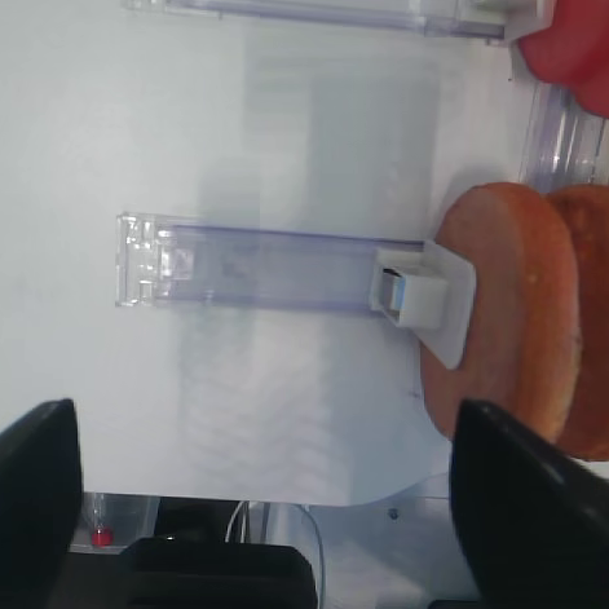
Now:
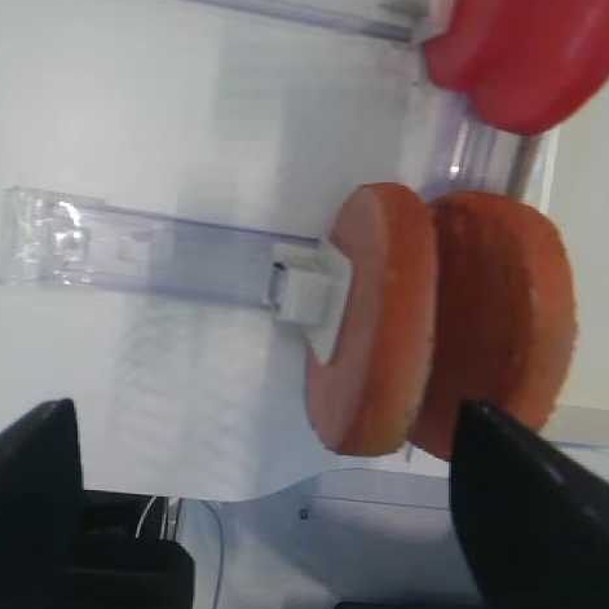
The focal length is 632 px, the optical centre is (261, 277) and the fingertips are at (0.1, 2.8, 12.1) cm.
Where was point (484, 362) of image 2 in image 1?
out of view
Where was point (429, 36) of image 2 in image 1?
[529, 32]
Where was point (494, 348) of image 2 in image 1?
out of view
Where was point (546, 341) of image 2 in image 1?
out of view
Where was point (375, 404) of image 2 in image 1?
[524, 407]
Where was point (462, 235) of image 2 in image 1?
[584, 231]
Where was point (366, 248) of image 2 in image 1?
[492, 250]
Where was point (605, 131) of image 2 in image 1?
out of view
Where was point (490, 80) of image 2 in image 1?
[606, 72]
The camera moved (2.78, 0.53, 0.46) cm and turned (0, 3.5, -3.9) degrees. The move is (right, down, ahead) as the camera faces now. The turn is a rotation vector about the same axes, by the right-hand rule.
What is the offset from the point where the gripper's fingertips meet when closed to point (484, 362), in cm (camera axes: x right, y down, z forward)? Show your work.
In image 1: out of view, so can't triangulate
Estimated depth ≈ 20.0 cm
Right of the camera = (x - centre x) * depth / focal length = (484 - 261) * 20.0 / 632 = 7.1 cm
Down from the camera = (y - centre y) * depth / focal length = (362 - 277) * 20.0 / 632 = 2.7 cm
Offset = (right, down, depth) - fingertips = (7.1, 2.7, 20.0) - (0.1, 2.8, 12.1) = (7.0, -0.1, 7.9) cm
Between the fingers? no
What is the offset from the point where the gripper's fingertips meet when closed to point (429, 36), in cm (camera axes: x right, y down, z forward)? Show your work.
In image 1: (529, 32)
Lens distortion: small
Corrected for the turn = (529, 32) rotated by (0, -3.5, 3.9) degrees = (500, 55)
Parallax in x = 500 - 429 = 71 px
Pixels from centre = 500 - 261 = 239 px
Depth = (focal length * move right - pixels from centre * move ahead) / parallax = (632 * 2.78 - 239 * 0.46) / 71 = (1756.96 - 109.94) / 71 = 1647.02 / 71 = 23.2 cm
Right of the camera = (x - centre x) * depth / focal length = (429 - 261) * 23.2 / 632 = 6.2 cm
Down from the camera = (y - centre y) * depth / focal length = (36 - 277) * 23.2 / 632 = -8.8 cm
Offset = (right, down, depth) - fingertips = (6.2, -8.8, 23.2) - (0.1, 2.8, 12.1) = (6.1, -11.6, 11.1) cm
Between the fingers? no
